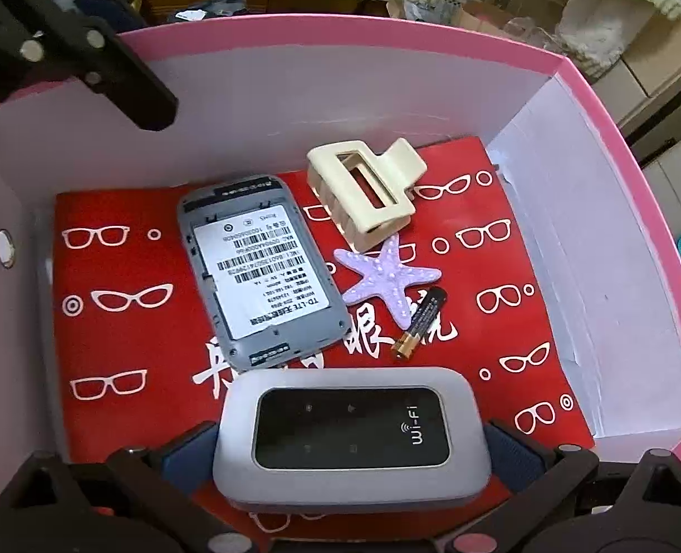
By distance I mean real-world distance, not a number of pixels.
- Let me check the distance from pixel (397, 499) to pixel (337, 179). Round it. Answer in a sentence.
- The straight-line distance between pixel (397, 499) and pixel (337, 179) is 0.15 m.
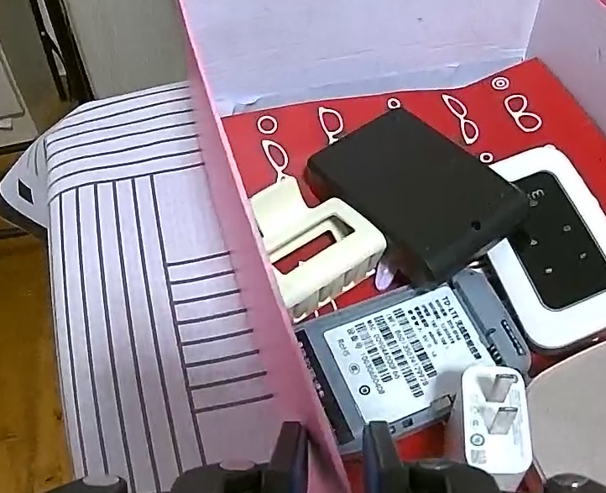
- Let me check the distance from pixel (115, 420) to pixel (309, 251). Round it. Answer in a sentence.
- The straight-line distance between pixel (115, 420) and pixel (309, 251) is 0.11 m.
